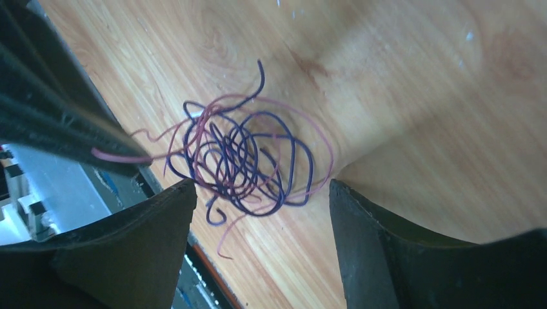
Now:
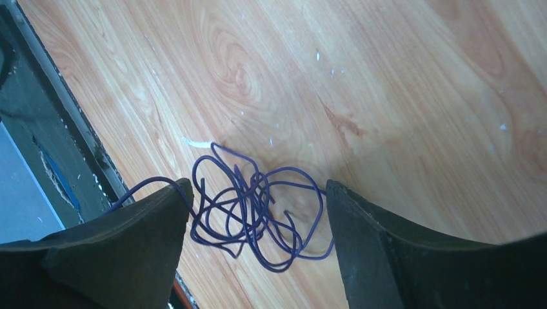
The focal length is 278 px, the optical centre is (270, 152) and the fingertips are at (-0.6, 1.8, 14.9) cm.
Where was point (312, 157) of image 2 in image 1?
[289, 106]
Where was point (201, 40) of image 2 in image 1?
[180, 11]
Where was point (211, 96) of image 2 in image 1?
[197, 64]
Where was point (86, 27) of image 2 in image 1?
[95, 22]
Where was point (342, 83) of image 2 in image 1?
[304, 24]
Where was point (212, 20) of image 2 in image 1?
out of view
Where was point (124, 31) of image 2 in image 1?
[122, 18]
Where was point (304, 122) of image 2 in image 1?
[276, 73]
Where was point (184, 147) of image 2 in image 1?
[184, 119]
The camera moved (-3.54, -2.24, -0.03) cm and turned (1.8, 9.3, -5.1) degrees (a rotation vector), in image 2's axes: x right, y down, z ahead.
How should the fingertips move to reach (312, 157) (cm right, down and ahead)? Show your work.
Same point in image 1: (289, 106)
Lens distortion: small
Without the rotation = (289, 106) rotated by (-1.8, -9.3, 5.1) degrees = (247, 115)
Disparity in x = 247 − 312 = -65 px
Pixels from centre = 247 − 270 = -23 px
Depth = (focal length × move right − pixels from centre × move ahead) / disparity = (278 × (-3.54) − (-23) × (-0.03)) / (-65) = (-984.12 − 0.69) / (-65) = -984.81 / (-65) = 15.2 cm
Right of the camera = (x − centre x) × depth / focal length = (312 − 270) × 15.2 / 278 = 2.3 cm
Down from the camera = (y − centre y) × depth / focal length = (157 − 152) × 15.2 / 278 = 0.3 cm
Offset = (right, down, depth) − fingertips = (2.3, 0.3, 15.2) − (-0.6, 1.8, 14.9) = (2.9, -1.5, 0.3) cm
Would the fingertips close on that exact spot? maybe
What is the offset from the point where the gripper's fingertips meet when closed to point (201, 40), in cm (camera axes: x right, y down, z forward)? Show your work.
Same point in image 1: (180, 11)
Lens distortion: small
Without the rotation = (180, 11) rotated by (-1.8, -9.3, 5.1) degrees = (143, 3)
Disparity in x = 143 − 201 = -58 px
Pixels from centre = 143 − 270 = -127 px
Depth = (focal length × move right − pixels from centre × move ahead) / disparity = (278 × (-3.54) − (-127) × (-0.03)) / (-58) = (-984.12 − 3.81) / (-58) = -987.93 / (-58) = 17.0 cm
Right of the camera ≈ -4.3 cm
Down from the camera ≈ -7.0 cm
Offset = (right, down, depth) − fingertips = (-4.3, -7.0, 17.0) − (-0.6, 1.8, 14.9) = (-3.7, -8.8, 2.1) cm
Would the fingertips close on that exact spot? no
